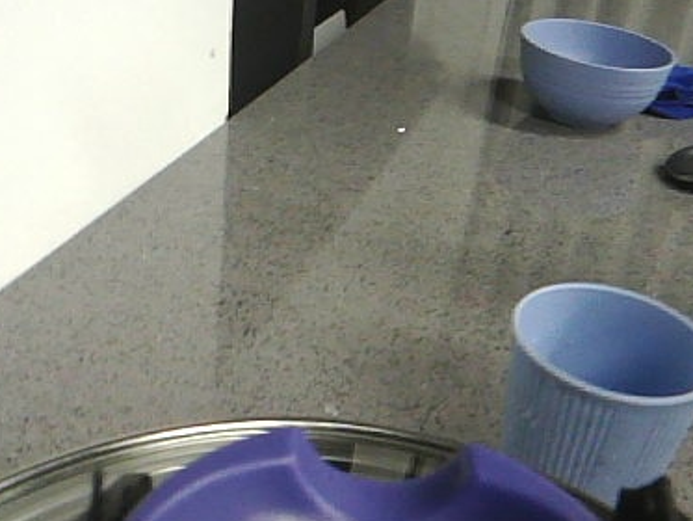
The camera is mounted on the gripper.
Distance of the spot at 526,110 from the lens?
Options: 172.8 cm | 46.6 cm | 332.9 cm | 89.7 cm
89.7 cm
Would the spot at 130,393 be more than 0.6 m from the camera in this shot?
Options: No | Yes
No
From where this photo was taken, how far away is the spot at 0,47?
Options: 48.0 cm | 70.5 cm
48.0 cm
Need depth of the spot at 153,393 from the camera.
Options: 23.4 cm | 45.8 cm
45.8 cm
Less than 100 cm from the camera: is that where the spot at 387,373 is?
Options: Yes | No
Yes
